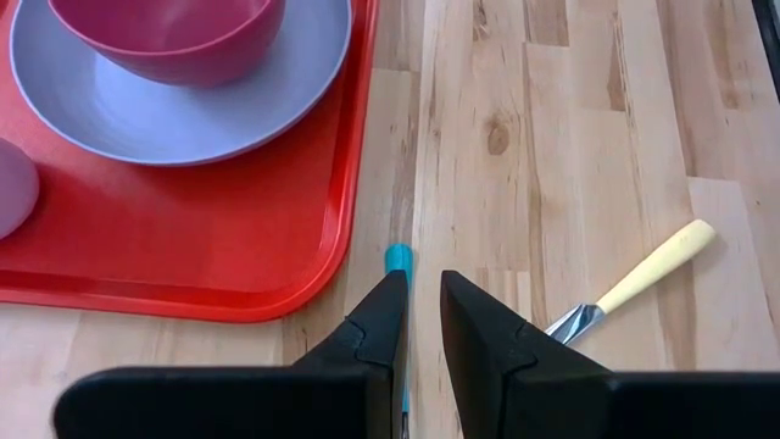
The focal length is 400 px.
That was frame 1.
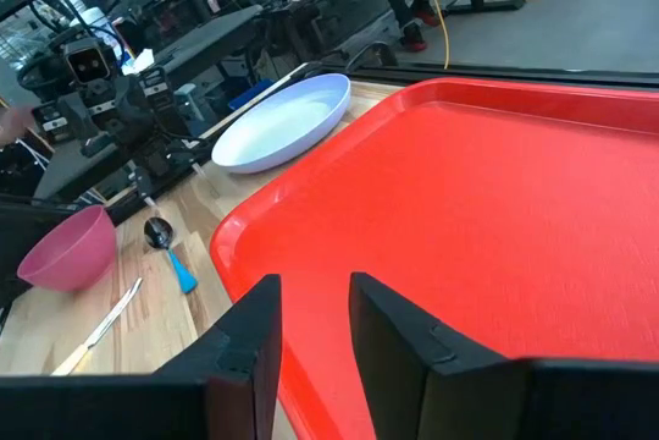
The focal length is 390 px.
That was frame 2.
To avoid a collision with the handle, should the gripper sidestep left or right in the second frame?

right

